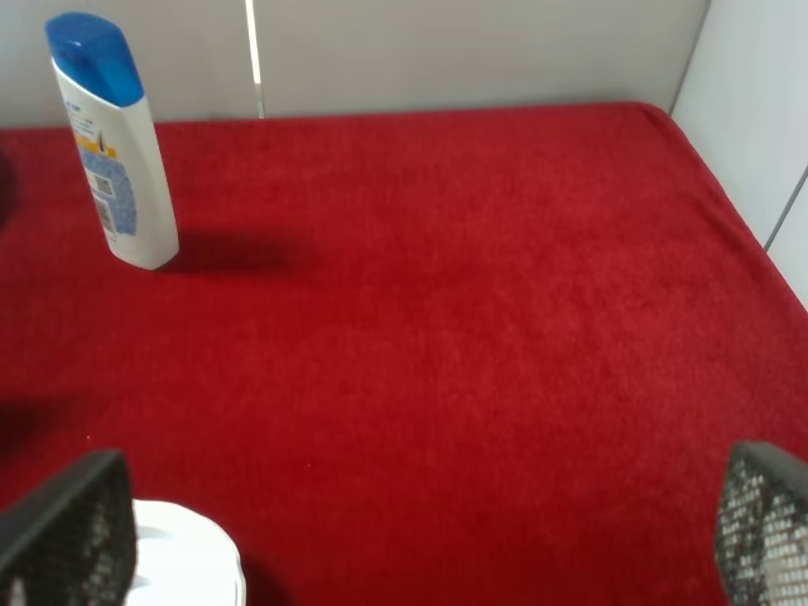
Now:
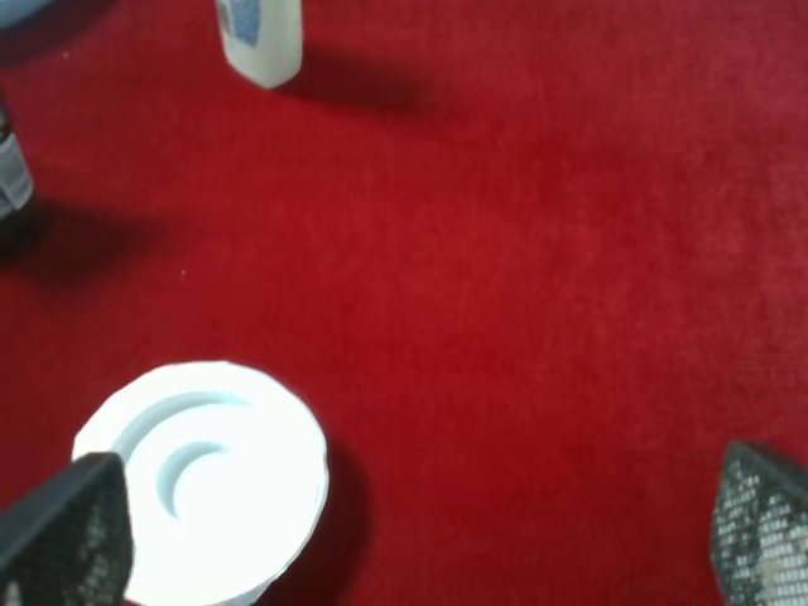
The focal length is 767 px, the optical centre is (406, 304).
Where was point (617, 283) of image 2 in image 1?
[483, 371]
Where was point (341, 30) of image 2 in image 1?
[211, 215]
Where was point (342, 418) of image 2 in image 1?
[255, 536]
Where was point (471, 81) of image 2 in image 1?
[329, 235]
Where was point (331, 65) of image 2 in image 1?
[206, 243]
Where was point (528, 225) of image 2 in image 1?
[398, 339]
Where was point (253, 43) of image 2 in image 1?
[132, 233]
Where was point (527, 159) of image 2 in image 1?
[387, 287]
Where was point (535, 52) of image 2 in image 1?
[380, 205]
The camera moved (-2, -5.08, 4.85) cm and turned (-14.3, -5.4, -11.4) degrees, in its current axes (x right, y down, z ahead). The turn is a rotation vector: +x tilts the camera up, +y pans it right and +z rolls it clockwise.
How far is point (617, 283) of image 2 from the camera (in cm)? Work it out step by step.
Match in image 1: (483, 371)
Lens distortion: small
With the camera's turn undone = (483, 371) rotated by (14.3, 5.4, 11.4) degrees = (562, 201)
Shift in y = 201 − 283 = -82 px
Pixels from centre = 201 − 304 = -103 px
Depth = (focal length × move down − pixels from centre × move ahead) / shift = (767 × (-5.08) − (-103) × 4.85) / (-82) = (-3896.36 − (-499.55)) / (-82) = -3396.81 / (-82) = 41.4 cm
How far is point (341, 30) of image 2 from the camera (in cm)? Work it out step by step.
Match in image 1: (211, 215)
Lens distortion: small
With the camera's turn undone = (211, 215) rotated by (14.3, 5.4, 11.4) degrees = (318, -17)
Shift in y = -17 − 30 = -47 px
Pixels from centre = -17 − 304 = -321 px
Depth = (focal length × move down − pixels from centre × move ahead) / shift = (767 × (-5.08) − (-321) × 4.85) / (-47) = (-3896.36 − (-1556.85)) / (-47) = -2339.51 / (-47) = 49.8 cm
